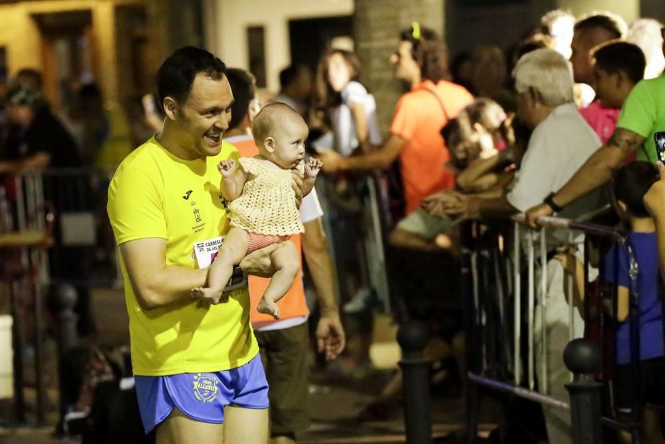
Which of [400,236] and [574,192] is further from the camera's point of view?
[400,236]

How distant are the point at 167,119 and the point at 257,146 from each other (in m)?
0.36

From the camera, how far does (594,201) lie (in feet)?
30.7

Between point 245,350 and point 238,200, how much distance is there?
58 cm

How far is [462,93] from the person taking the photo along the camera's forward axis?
12672 millimetres

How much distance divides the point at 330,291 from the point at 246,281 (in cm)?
171

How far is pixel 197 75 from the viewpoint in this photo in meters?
6.35

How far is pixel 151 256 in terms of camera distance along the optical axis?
20.5 feet

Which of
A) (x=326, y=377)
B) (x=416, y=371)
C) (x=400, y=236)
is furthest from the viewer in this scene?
(x=326, y=377)

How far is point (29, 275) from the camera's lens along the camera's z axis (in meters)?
14.8

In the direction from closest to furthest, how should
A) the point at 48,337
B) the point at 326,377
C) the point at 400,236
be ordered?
the point at 400,236
the point at 326,377
the point at 48,337

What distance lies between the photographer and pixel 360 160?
13223 millimetres

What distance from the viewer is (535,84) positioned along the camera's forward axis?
30.8 feet

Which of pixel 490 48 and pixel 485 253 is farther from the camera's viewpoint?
pixel 490 48

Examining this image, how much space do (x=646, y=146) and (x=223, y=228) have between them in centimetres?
311

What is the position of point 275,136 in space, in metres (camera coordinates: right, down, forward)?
(-0.19, -0.29, 6.57)

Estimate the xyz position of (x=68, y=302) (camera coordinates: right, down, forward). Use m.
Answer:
(-1.61, 0.49, 11.82)

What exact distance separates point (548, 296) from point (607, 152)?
726 mm

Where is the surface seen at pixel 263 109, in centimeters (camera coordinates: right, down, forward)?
(-24, -39, 666)

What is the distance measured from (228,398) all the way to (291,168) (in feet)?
2.67

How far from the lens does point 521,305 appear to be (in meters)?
9.25

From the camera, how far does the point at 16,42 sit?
33302mm

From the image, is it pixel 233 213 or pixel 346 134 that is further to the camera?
pixel 346 134
